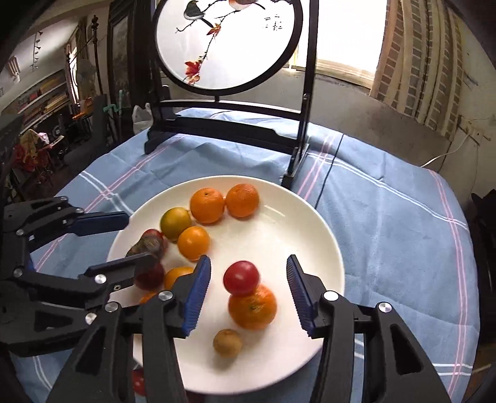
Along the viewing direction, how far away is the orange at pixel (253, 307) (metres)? 0.142 metres.
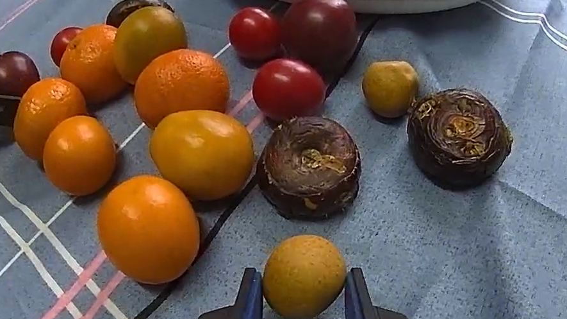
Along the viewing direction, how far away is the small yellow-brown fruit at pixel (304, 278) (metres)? 0.112 metres.
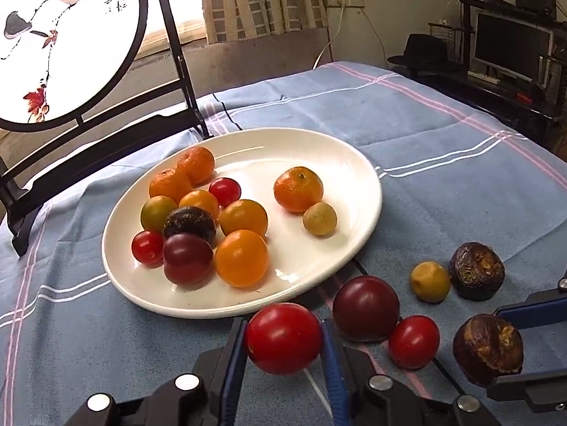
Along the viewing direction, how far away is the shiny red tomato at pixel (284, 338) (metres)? 0.103 metres.
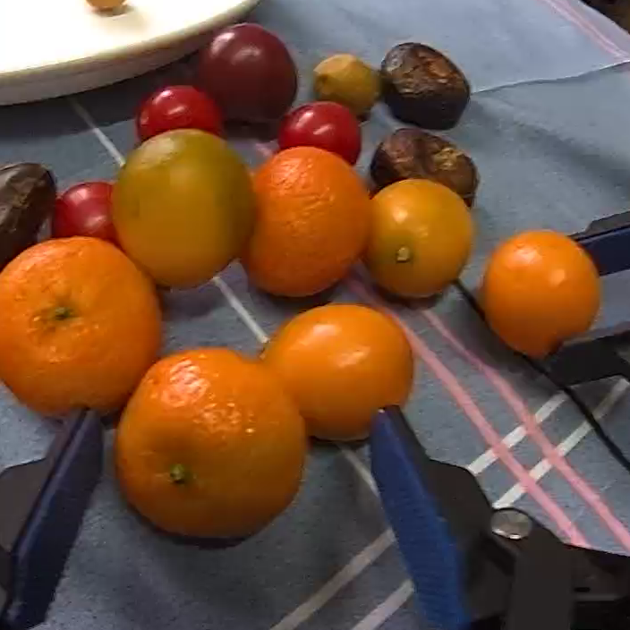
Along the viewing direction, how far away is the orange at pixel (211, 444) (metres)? 0.104 metres.
